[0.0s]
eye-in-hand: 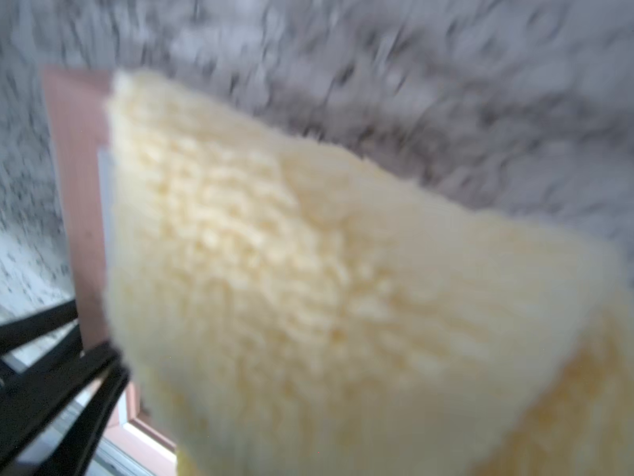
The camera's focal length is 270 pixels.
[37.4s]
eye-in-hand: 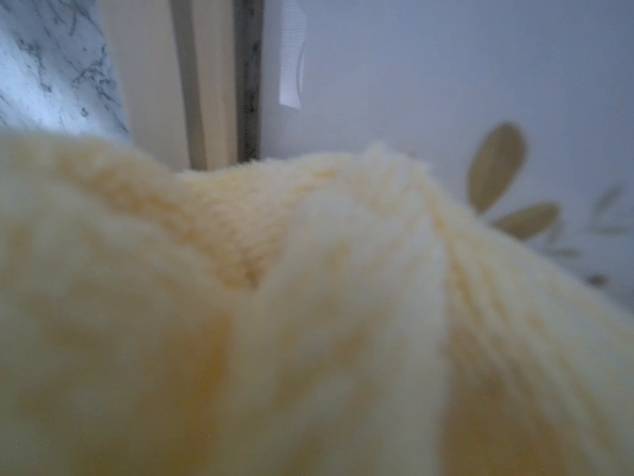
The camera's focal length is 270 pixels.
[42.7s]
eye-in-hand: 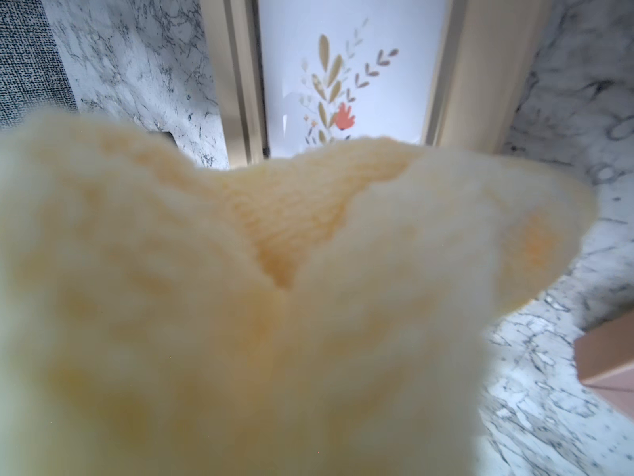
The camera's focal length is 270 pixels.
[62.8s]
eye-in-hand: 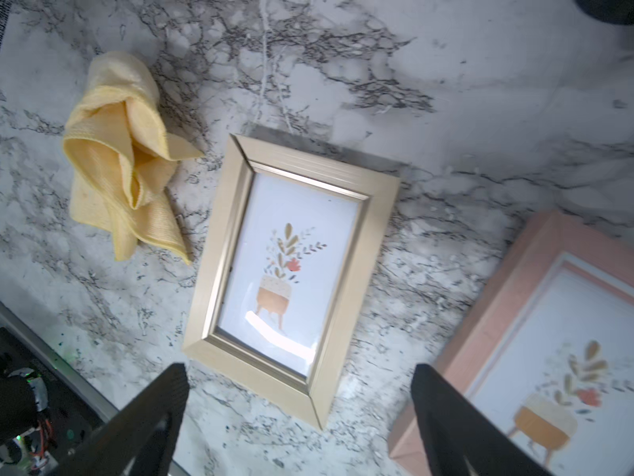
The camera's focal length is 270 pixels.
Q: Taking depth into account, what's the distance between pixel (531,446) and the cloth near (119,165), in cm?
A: Best guess: 37.8 cm.
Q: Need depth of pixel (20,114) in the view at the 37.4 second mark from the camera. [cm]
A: Roughly 14.4 cm.
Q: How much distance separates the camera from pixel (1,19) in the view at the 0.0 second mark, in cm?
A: That's 8.9 cm.
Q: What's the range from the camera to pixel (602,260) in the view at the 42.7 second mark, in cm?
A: Depth: 10.3 cm.
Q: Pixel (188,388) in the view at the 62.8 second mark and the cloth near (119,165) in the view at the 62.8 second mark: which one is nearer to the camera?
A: Looks like pixel (188,388) in the view at the 62.8 second mark.
